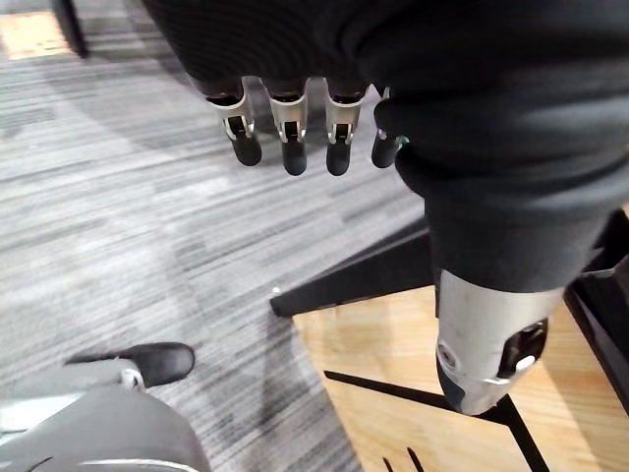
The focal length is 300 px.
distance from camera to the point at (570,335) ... 7 inches
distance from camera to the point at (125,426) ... 7 inches
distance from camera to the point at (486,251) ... 3 inches
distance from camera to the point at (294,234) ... 28 inches
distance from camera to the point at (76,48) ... 24 inches
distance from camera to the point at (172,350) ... 21 inches
